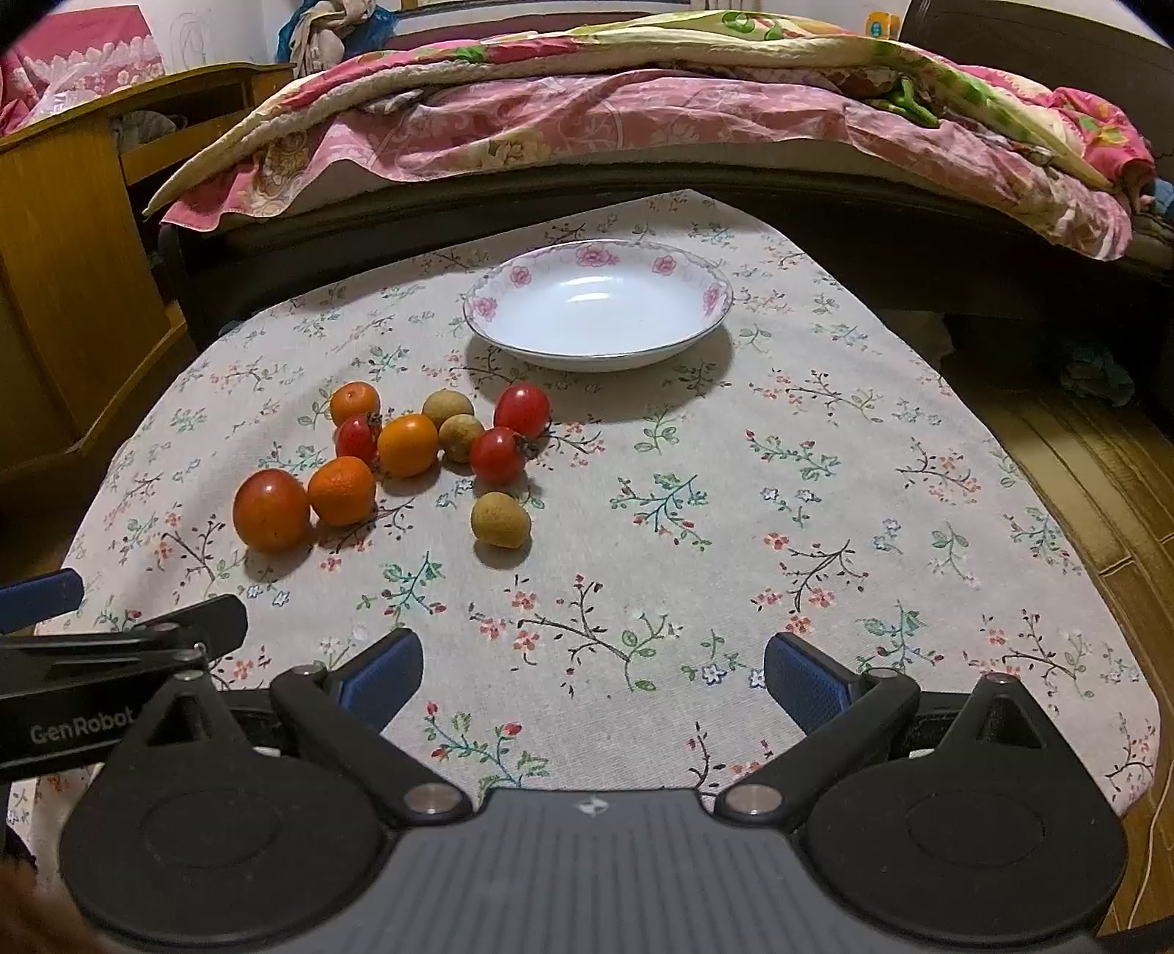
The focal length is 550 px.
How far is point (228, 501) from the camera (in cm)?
27.6
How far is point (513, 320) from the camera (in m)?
0.38
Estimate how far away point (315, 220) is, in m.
0.45
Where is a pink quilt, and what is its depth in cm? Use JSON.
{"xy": [478, 127], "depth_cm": 41.5}
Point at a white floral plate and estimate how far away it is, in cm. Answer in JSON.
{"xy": [605, 303], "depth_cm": 39.2}
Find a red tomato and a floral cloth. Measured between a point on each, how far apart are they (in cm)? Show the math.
Red tomato: pixel (523, 409), depth ≈ 28.7 cm
Floral cloth: pixel (792, 475), depth ≈ 27.6 cm
Difference across the image ≈ 14.7 cm
Depth difference = 28.7 - 27.6 = 1.1 cm
Distance = sqrt(difference across the image^2 + depth difference^2) = sqrt(14.7^2 + 1.1^2) = 14.7 cm
